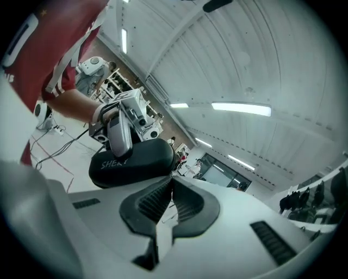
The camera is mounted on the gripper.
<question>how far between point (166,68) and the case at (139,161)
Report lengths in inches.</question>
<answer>123.0 in</answer>
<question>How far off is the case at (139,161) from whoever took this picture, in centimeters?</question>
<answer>9.6 cm</answer>
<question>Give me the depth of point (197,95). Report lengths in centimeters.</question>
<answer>233.8 cm</answer>
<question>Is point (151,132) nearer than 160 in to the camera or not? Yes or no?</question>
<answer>yes</answer>
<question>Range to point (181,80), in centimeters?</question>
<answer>232.6 cm</answer>
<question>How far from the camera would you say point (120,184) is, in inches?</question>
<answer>3.5 in</answer>
